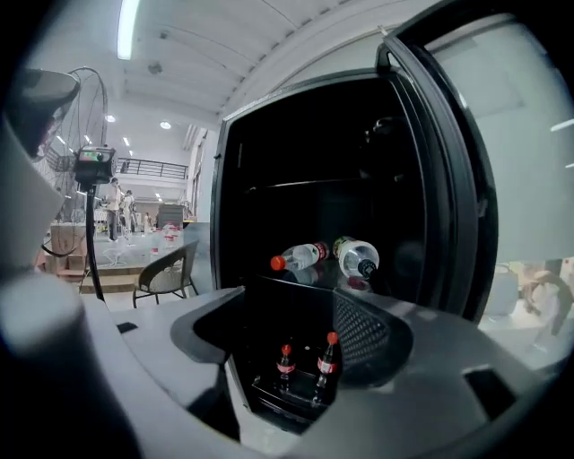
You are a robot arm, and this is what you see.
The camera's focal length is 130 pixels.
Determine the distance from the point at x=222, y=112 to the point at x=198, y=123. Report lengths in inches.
21.7 inches

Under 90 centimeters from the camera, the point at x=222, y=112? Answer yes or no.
no

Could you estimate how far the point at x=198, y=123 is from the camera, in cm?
205.1 centimeters

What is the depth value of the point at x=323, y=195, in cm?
49.4 centimeters

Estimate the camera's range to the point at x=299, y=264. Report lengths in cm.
33.6 centimeters

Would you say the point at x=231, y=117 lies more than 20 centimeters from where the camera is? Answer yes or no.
yes

